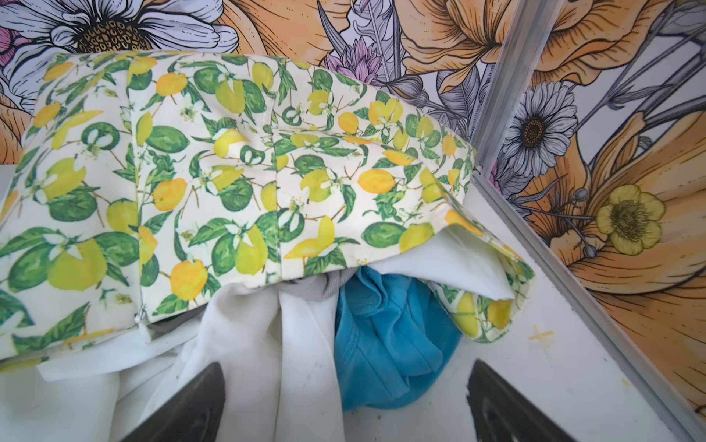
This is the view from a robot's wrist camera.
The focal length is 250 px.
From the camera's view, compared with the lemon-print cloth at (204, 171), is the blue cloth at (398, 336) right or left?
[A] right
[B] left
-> [A]
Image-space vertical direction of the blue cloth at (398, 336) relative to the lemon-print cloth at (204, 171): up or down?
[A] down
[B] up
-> [A]
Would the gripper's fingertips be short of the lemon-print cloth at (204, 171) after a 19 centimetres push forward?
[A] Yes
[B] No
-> [B]
